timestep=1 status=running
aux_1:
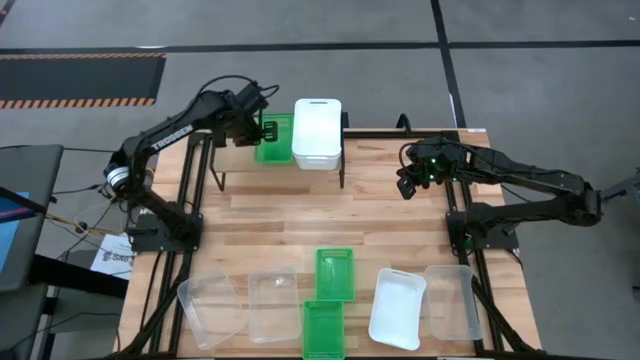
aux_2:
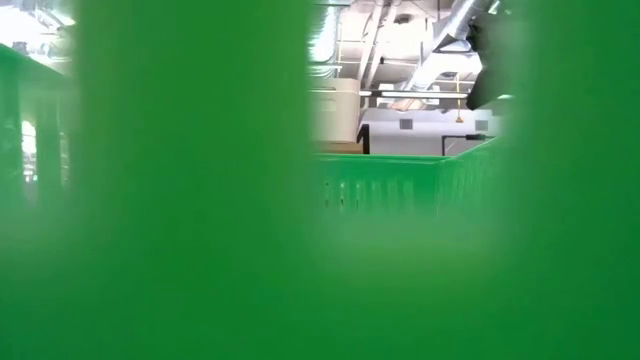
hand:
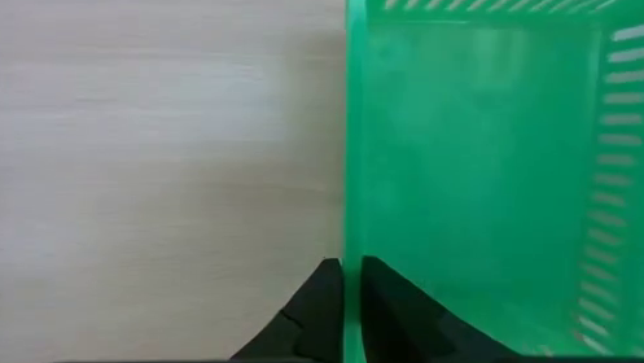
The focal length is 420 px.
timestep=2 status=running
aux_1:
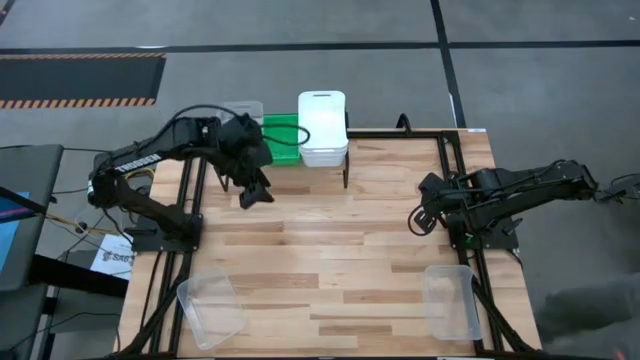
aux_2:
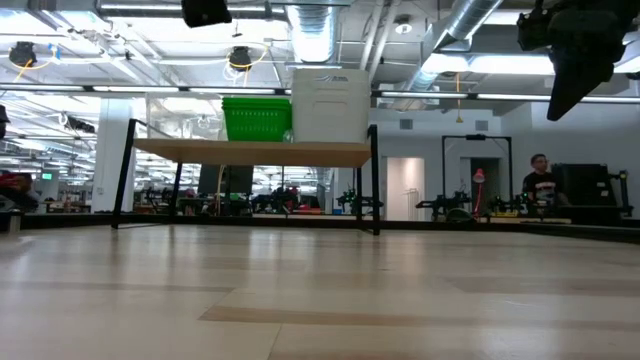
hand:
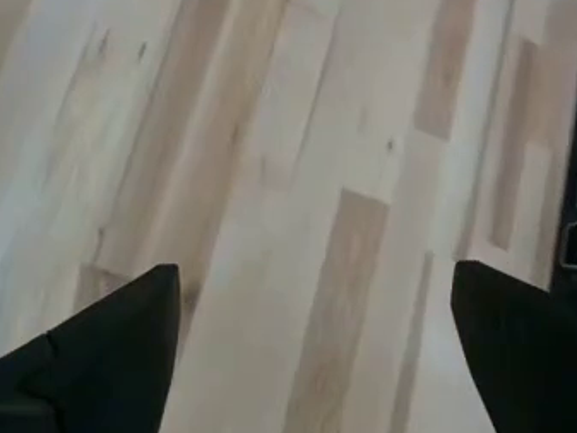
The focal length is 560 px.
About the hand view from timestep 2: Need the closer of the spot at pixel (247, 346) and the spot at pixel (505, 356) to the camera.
The spot at pixel (505, 356).
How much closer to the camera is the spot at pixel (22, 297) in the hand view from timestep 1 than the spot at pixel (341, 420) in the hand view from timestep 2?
29.0 cm.
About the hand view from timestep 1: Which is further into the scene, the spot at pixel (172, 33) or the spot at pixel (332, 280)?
The spot at pixel (172, 33).
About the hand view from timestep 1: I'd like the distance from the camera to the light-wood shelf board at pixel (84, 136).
14.4 cm.
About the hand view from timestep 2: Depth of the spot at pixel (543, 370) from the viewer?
8.0 cm.
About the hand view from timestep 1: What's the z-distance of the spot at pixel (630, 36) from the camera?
15.3 cm.
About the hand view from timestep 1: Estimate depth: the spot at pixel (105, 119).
14.4 cm.
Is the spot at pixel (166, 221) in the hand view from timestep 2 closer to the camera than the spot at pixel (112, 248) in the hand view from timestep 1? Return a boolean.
False
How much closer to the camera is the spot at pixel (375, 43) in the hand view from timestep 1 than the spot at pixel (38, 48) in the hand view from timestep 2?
21.4 cm.
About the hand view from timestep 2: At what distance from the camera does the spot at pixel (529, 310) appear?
8.5 cm.
